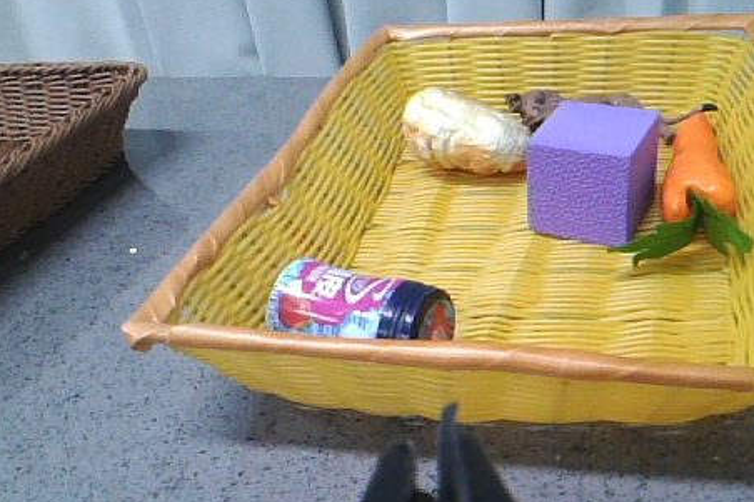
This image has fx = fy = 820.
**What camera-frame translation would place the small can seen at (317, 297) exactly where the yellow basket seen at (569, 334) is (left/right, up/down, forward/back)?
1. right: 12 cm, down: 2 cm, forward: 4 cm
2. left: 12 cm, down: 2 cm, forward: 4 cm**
1

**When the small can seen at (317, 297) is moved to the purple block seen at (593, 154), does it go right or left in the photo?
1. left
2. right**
2

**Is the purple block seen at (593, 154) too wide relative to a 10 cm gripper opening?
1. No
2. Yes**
1

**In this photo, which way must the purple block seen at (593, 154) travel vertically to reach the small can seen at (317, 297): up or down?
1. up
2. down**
2

